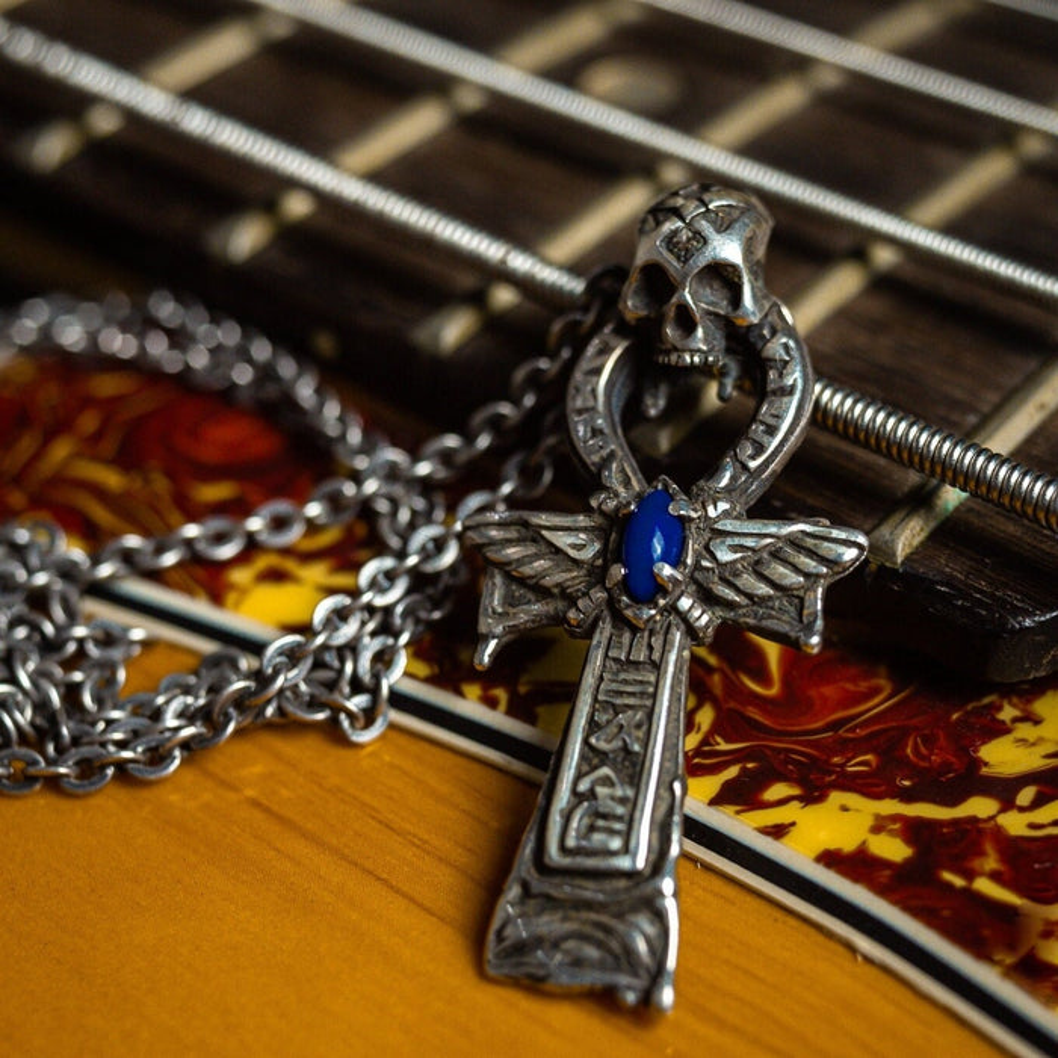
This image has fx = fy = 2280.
### Range to the ankh pendant near (x=647, y=596) (m)?
0.143 m

### What's the depth of the skull on pendant near (x=700, y=278) in this frame (m)?
0.148 m

### Distance between the engraved wing detail near (x=774, y=575) and the skull on pendant near (x=700, y=278) please
In m, please.
0.020 m

### i need the depth for point (x=877, y=436)
In m, please.
0.148 m

### Find the depth of point (x=510, y=224). In m, please.
0.182 m

### Work out how far point (x=1033, y=399) is from the camera's viewpoint. In m, please.
0.161 m

